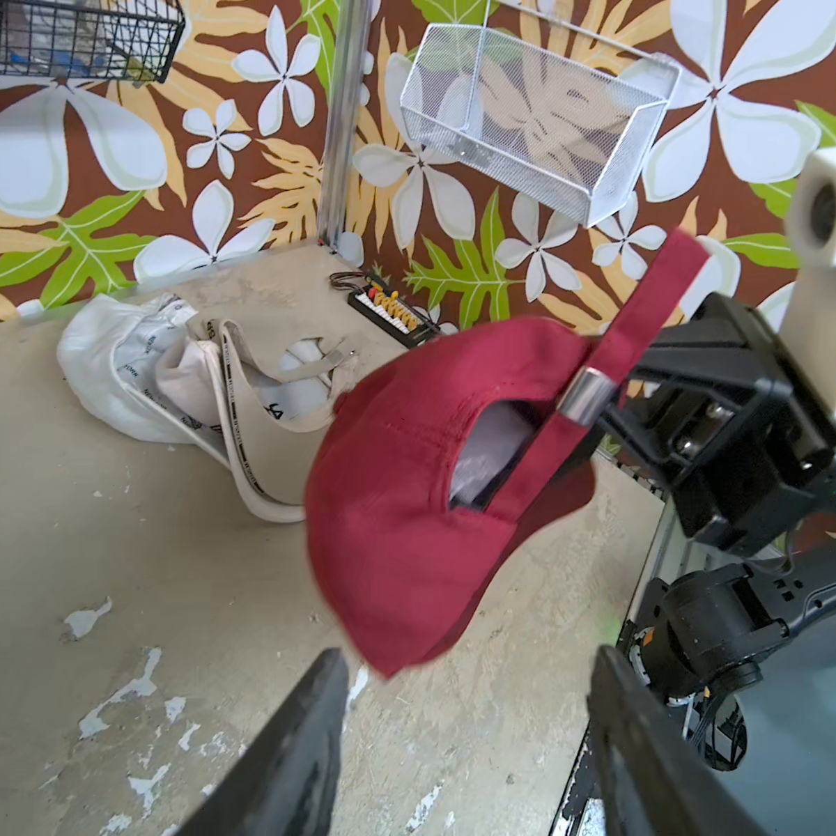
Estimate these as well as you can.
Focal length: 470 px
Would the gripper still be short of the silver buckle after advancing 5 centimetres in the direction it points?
yes

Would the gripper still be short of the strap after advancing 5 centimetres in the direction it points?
yes

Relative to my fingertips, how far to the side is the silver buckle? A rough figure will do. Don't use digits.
right by four centimetres

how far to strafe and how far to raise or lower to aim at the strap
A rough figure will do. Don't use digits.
right by six centimetres / up by four centimetres

